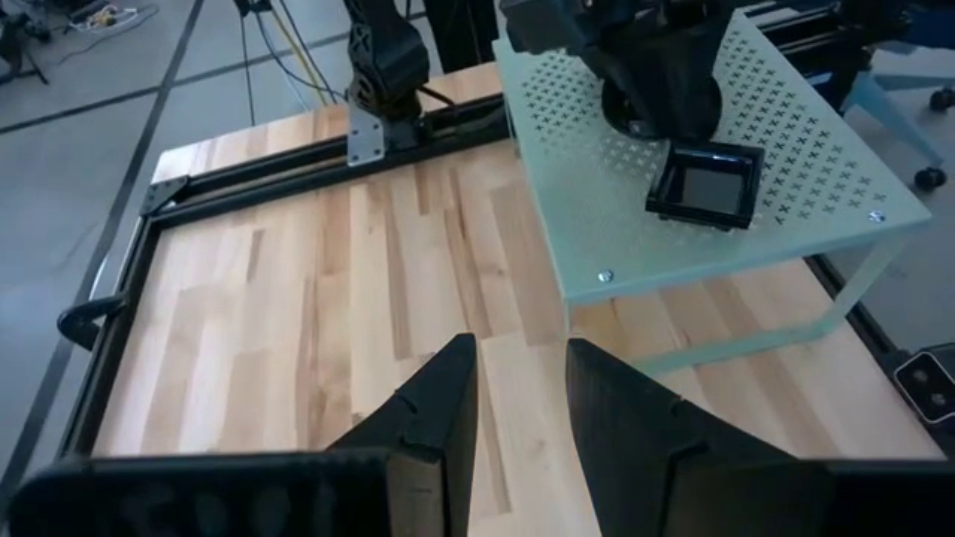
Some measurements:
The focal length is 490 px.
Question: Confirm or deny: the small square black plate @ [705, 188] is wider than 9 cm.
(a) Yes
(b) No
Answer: (b) No

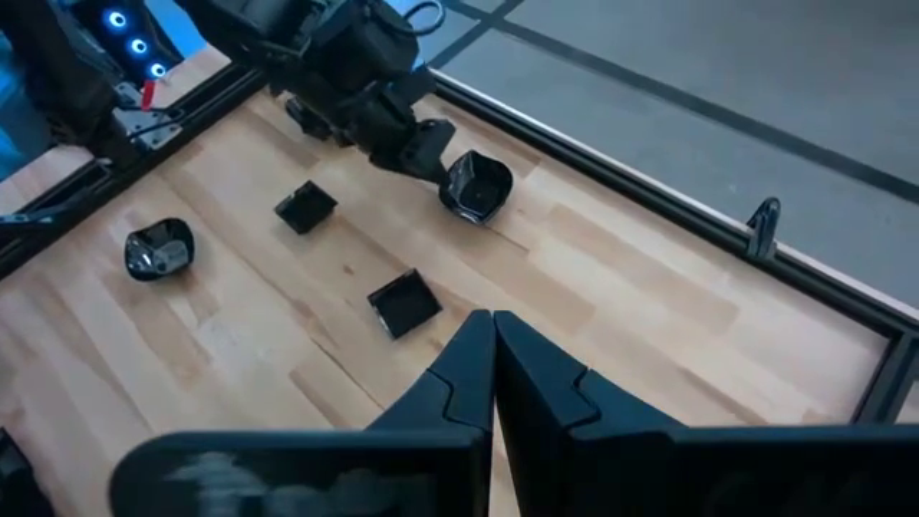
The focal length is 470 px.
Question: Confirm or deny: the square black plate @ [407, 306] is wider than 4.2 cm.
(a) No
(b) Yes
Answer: (b) Yes

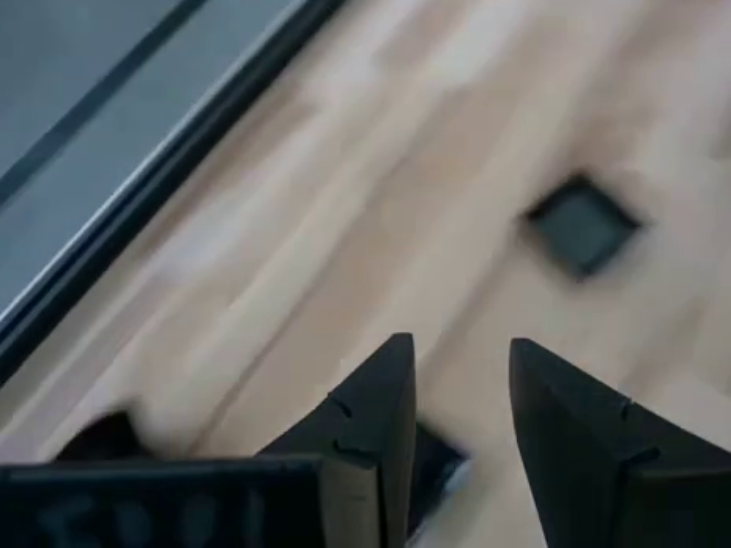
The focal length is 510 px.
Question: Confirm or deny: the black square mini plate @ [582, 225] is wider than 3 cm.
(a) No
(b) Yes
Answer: (b) Yes

